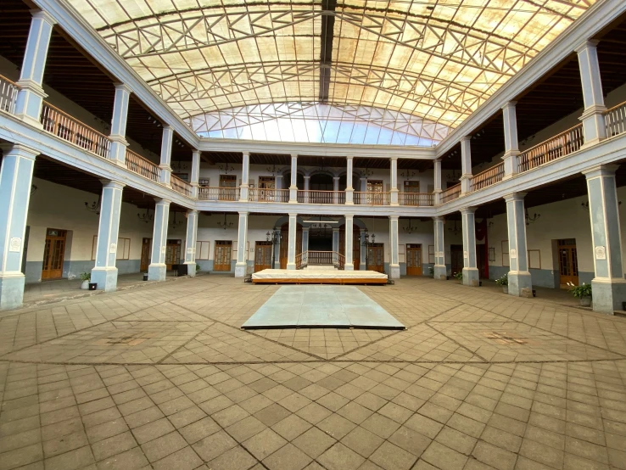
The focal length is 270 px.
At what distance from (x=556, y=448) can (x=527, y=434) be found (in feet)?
0.61

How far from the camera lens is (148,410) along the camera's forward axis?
2549 mm

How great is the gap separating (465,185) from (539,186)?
14.5 ft

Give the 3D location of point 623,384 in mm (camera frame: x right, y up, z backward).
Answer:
(3702, -1788, -3199)

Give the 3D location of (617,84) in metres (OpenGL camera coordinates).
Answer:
(10.52, 5.21, -9.27)

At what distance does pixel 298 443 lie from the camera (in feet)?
6.91

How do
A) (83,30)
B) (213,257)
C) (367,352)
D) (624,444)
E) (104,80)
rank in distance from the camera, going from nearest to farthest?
(624,444), (367,352), (83,30), (104,80), (213,257)

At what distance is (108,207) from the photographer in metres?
9.72

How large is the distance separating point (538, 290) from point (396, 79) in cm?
1320

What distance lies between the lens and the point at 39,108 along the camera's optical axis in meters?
6.95

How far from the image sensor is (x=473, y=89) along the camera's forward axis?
50.8 feet

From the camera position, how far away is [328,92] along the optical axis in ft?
58.1

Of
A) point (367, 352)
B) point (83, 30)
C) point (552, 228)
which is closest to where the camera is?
point (367, 352)

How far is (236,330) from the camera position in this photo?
16.8 ft

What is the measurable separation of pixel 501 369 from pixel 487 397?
3.22 ft

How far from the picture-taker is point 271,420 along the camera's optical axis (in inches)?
94.6

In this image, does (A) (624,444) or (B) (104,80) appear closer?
(A) (624,444)

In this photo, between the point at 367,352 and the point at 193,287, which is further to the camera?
the point at 193,287

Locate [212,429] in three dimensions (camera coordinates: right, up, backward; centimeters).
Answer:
(-85, -165, -227)

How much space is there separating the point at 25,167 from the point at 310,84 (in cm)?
1478

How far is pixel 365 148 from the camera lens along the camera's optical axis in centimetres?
1669

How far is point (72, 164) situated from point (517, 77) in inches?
602
